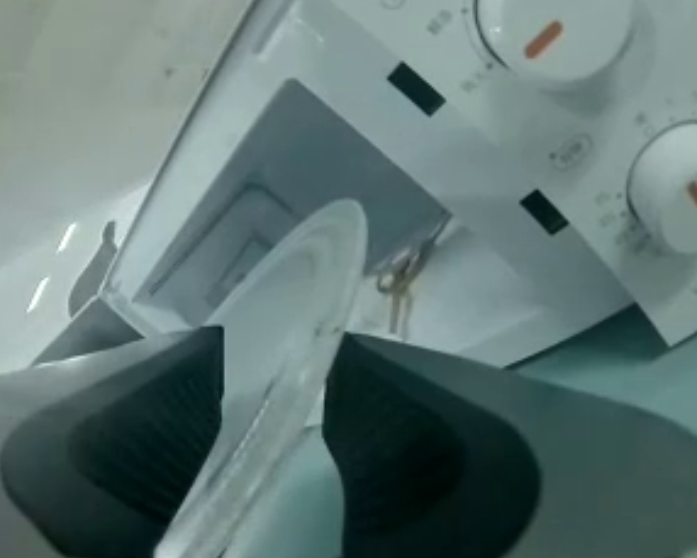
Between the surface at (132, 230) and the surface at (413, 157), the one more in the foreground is the surface at (413, 157).
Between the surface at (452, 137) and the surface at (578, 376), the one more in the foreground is the surface at (452, 137).
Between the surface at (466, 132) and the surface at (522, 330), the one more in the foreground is the surface at (466, 132).
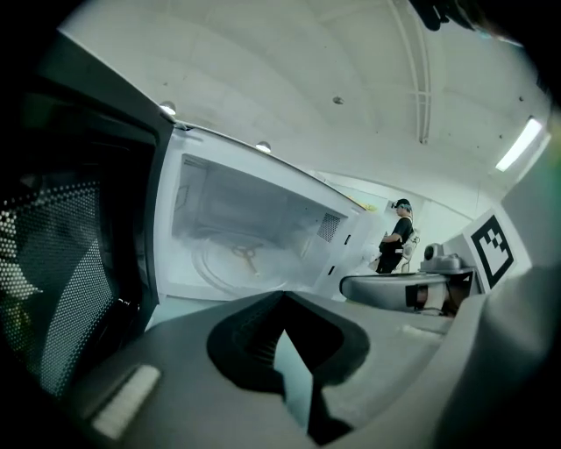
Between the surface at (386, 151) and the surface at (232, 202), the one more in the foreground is the surface at (232, 202).
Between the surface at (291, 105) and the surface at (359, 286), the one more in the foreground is the surface at (359, 286).
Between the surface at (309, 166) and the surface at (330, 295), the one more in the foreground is the surface at (330, 295).
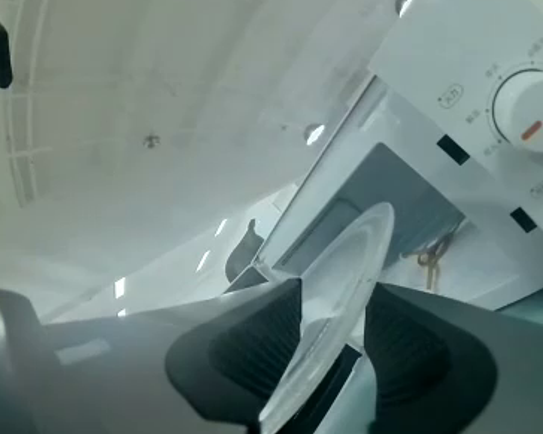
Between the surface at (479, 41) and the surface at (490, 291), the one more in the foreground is the surface at (479, 41).
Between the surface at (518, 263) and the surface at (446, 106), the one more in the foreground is the surface at (446, 106).
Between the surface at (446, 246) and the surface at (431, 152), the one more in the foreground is the surface at (431, 152).
